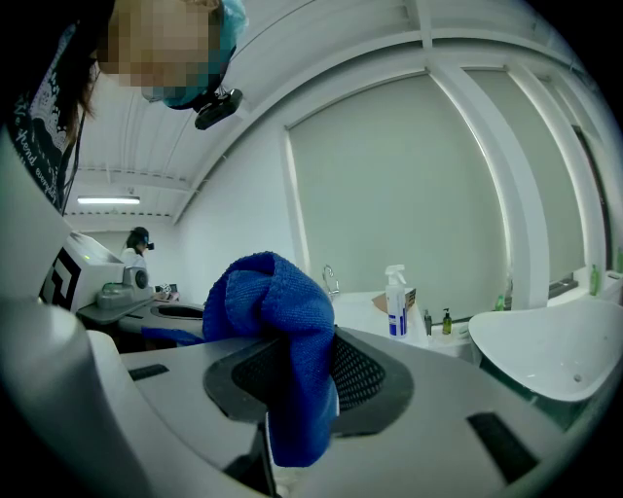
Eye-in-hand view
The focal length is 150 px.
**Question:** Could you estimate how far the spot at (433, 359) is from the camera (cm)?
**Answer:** The depth is 4.6 cm.

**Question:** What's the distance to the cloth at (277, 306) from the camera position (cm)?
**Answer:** That's 7.6 cm.

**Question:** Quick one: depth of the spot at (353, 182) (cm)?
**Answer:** Looks like 110.0 cm.

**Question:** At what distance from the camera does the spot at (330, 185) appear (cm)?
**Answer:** The depth is 119.9 cm.

